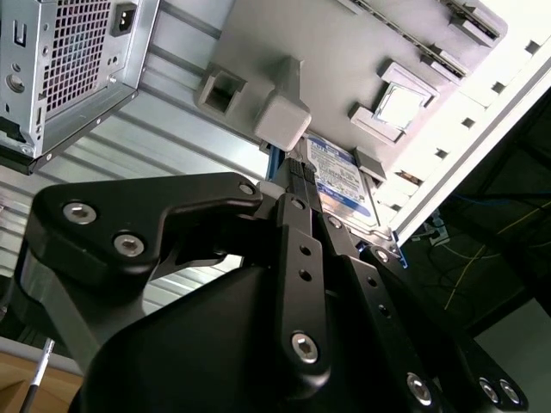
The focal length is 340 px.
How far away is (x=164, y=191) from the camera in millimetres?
92

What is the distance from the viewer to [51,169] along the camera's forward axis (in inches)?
15.89

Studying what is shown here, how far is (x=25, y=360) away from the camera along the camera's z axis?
0.901 m

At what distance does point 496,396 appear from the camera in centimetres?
7.9

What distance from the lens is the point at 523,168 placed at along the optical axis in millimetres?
1195

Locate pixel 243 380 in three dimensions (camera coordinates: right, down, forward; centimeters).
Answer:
(-0.6, 3.2, 6.1)

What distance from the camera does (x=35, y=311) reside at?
3.08 inches

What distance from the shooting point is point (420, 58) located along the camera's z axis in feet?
1.014

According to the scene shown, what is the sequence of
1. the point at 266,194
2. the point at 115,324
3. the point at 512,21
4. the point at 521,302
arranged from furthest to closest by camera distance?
1. the point at 521,302
2. the point at 512,21
3. the point at 266,194
4. the point at 115,324

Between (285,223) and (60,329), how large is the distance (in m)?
0.064

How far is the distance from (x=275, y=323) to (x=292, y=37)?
29.7 centimetres

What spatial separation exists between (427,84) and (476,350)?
0.919 feet

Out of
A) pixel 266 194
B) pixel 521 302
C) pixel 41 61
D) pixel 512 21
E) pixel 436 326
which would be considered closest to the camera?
pixel 436 326

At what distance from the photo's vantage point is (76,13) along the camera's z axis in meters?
0.208

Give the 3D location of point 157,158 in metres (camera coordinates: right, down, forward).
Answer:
(-0.133, -0.053, 0.389)

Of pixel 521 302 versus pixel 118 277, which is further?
pixel 521 302

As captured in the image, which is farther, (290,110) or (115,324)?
(290,110)

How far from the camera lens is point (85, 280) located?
0.224ft

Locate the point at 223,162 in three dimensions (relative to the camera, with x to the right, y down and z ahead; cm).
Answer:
(-5.8, -4.9, 38.7)

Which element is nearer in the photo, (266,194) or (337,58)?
(266,194)

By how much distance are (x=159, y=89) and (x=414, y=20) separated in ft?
0.812

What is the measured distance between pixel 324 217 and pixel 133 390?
0.090 meters

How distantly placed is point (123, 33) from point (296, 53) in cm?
15.0
